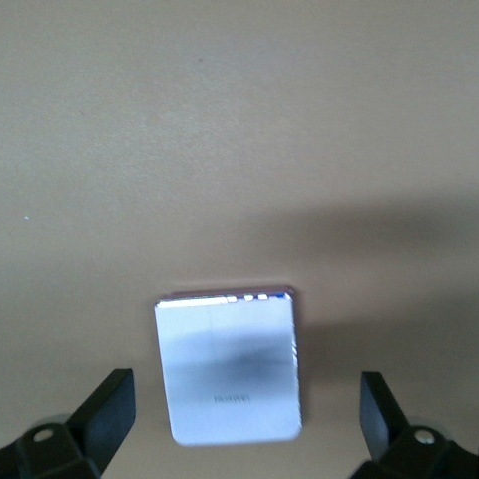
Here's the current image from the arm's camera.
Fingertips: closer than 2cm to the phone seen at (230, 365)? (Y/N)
N.
